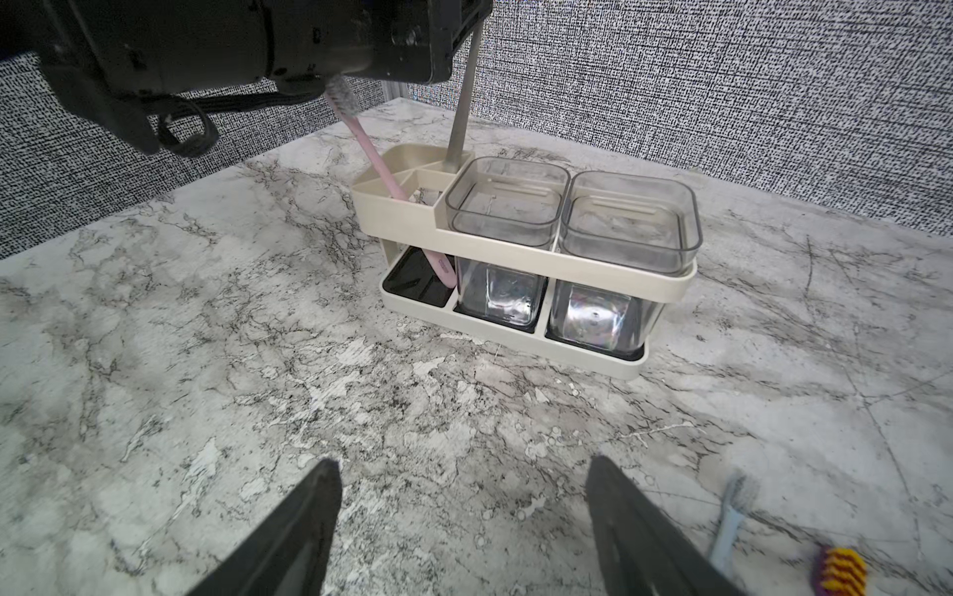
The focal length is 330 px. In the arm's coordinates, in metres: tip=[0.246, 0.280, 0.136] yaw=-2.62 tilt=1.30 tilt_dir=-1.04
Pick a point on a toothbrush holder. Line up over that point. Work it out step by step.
Toothbrush holder: pixel (392, 216)
Where the gripper would land: (477, 576)
Error right in the image ~ -0.052 m
Error up in the image ~ 0.166 m
Image right, in the arm's axes = (cos(yaw), sin(yaw)) = (cos(-2.62), sin(-2.62)) = (-0.867, -0.498)
Image up, in the arm's axes = (-sin(yaw), cos(yaw)) = (0.498, -0.867)
Move = error right * image right + error up * image up = -0.052 * (-0.867, -0.498) + 0.166 * (0.498, -0.867) = (0.128, -0.118) m
New position = tip + move = (0.246, 0.280) + (0.128, -0.118) = (0.374, 0.162) m
Length of the move = sqrt(0.128**2 + (-0.118)**2) = 0.174 m
Lined up to begin with (within 0.02 m)? 0.174 >= 0.02, so no
